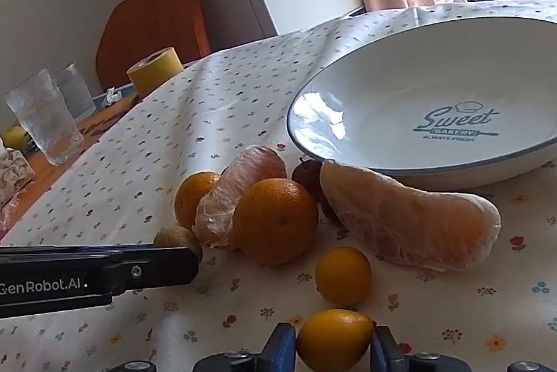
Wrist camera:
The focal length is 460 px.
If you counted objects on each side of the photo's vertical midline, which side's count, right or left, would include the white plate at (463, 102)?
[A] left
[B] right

[B] right

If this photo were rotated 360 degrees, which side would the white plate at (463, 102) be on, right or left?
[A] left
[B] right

[B] right

